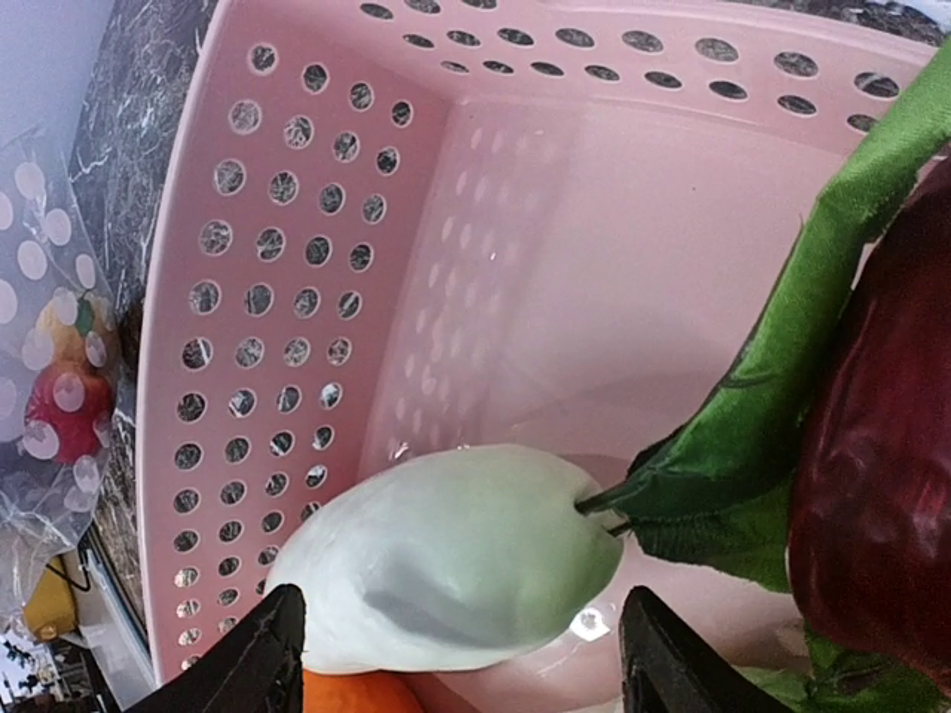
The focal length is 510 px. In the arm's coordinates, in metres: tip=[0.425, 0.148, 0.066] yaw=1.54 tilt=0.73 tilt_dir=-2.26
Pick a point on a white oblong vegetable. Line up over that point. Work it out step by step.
White oblong vegetable: pixel (456, 560)
Spot straight below the gripper: (463, 615)
Gap right in the picture ≈ 0.000 m
Gap up in the picture ≈ 0.014 m
Picture right, in the arm's axes = (cos(yaw), sin(yaw)) = (cos(1.54), sin(1.54)) = (0.031, 1.000)
Picture up, in the arm's axes = (-sin(yaw), cos(yaw)) = (-1.000, 0.031)
Move = gap right × picture right + gap up × picture up = 0.000 × (0.031, 1.000) + 0.014 × (-1.000, 0.031) = (-0.014, 0.000) m
New position = tip + move = (0.425, 0.148) + (-0.014, 0.000) = (0.411, 0.148) m
Distance to move = √((-0.014)² + 0.000²) = 0.014 m
Lined up before the move (within 0.02 m)? 0.014 < 0.02, so yes
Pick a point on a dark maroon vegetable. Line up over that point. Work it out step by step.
Dark maroon vegetable: pixel (870, 519)
Spot straight below the gripper: (463, 615)
Gap right in the picture ≈ 0.067 m
Gap up in the picture ≈ 0.034 m
Picture right, in the arm's axes = (cos(yaw), sin(yaw)) = (cos(1.54), sin(1.54)) = (0.031, 1.000)
Picture up, in the arm's axes = (-sin(yaw), cos(yaw)) = (-1.000, 0.031)
Move = gap right × picture right + gap up × picture up = 0.067 × (0.031, 1.000) + 0.034 × (-1.000, 0.031) = (-0.032, 0.068) m
New position = tip + move = (0.425, 0.148) + (-0.032, 0.068) = (0.393, 0.216) m
Distance to move = √((-0.032)² + 0.068²) = 0.075 m
Lined up before the move (within 0.02 m)? 0.075 ≥ 0.02, so no
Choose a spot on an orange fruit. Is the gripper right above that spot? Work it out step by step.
Orange fruit: pixel (378, 691)
Spot straight below the gripper: (463, 615)
Gap right in the picture ≈ -0.055 m
Gap up in the picture ≈ -0.064 m
Picture right, in the arm's axes = (cos(yaw), sin(yaw)) = (cos(1.54), sin(1.54)) = (0.031, 1.000)
Picture up, in the arm's axes = (-sin(yaw), cos(yaw)) = (-1.000, 0.031)
Move = gap right × picture right + gap up × picture up = -0.055 × (0.031, 1.000) + (-0.064) × (-1.000, 0.031) = (0.062, -0.057) m
New position = tip + move = (0.425, 0.148) + (0.062, -0.057) = (0.487, 0.091) m
Distance to move = √(0.062² + (-0.057)²) = 0.084 m
Lined up (within 0.02 m)? 0.084 ≥ 0.02, so no
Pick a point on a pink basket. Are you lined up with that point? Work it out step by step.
Pink basket: pixel (461, 222)
Spot straight below the gripper: (463, 615)
Gap right in the picture ≈ -0.035 m
Gap up in the picture ≈ 0.092 m
Picture right, in the arm's axes = (cos(yaw), sin(yaw)) = (cos(1.54), sin(1.54)) = (0.031, 1.000)
Picture up, in the arm's axes = (-sin(yaw), cos(yaw)) = (-1.000, 0.031)
Move = gap right × picture right + gap up × picture up = -0.035 × (0.031, 1.000) + 0.092 × (-1.000, 0.031) = (-0.093, -0.032) m
New position = tip + move = (0.425, 0.148) + (-0.093, -0.032) = (0.332, 0.116) m
Distance to move = √((-0.093)² + (-0.032)²) = 0.098 m
Lined up (within 0.02 m)? 0.098 ≥ 0.02, so no
